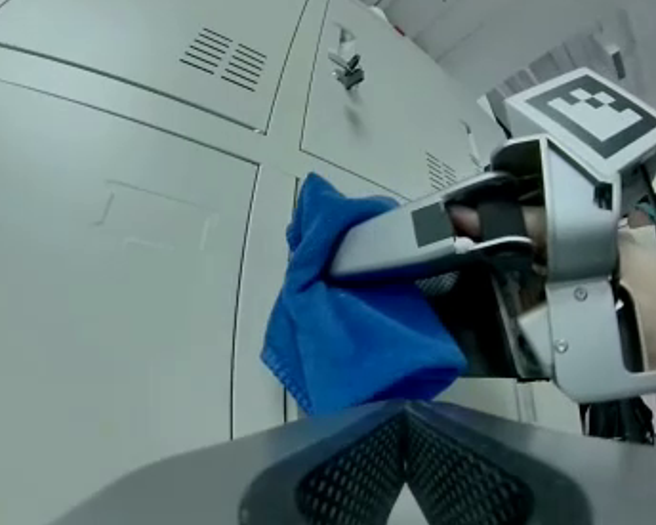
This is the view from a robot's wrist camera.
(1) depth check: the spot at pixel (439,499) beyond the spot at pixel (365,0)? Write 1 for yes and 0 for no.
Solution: 0
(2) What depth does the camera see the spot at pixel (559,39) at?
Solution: 37.3 inches
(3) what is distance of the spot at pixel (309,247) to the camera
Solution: 5.8 inches
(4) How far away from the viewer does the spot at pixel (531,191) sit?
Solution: 4.3 inches
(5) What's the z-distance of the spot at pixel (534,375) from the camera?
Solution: 4.6 inches
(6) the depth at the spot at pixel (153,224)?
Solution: 6.4 inches
